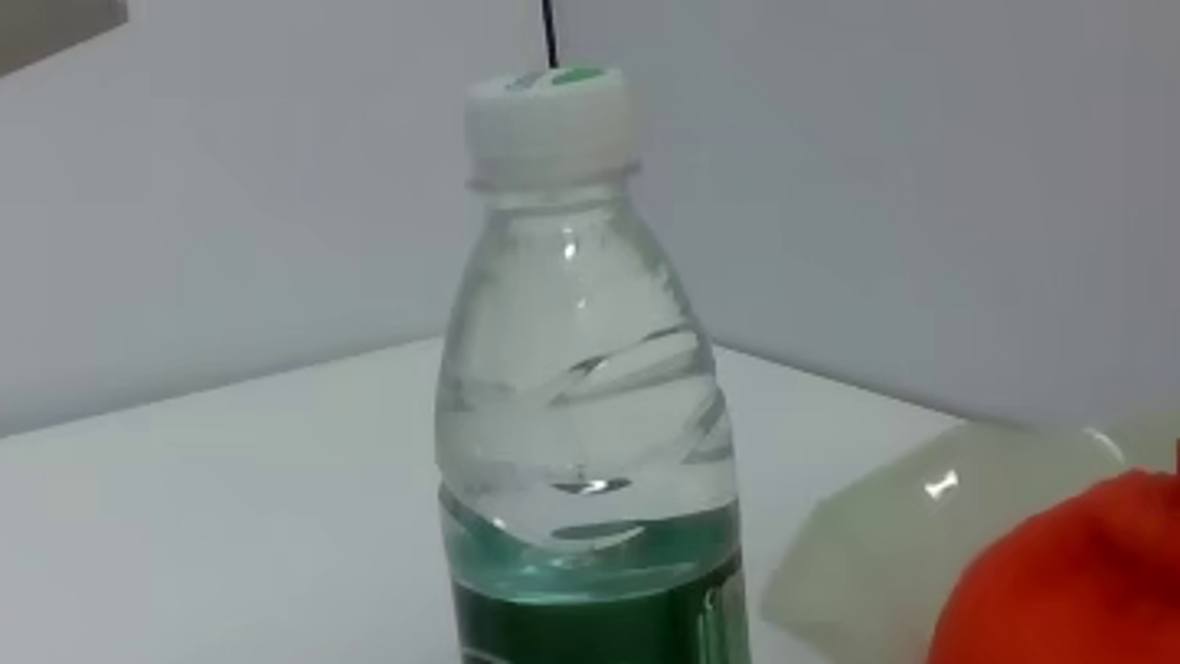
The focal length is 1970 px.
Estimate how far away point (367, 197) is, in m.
0.918
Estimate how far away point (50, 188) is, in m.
0.852
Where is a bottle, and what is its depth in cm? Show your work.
Pixel: (603, 557)
Edge pixels: (444, 534), (737, 507)
Size in the image = sqrt((737 - 444)**2 + (534 - 507)**2) = 294 px
Real size ~ 5.8 cm
Distance from the camera = focal length * real size / size in the image = 1970 * 5.8 / 294 = 38.9 cm
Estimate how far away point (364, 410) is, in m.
0.832
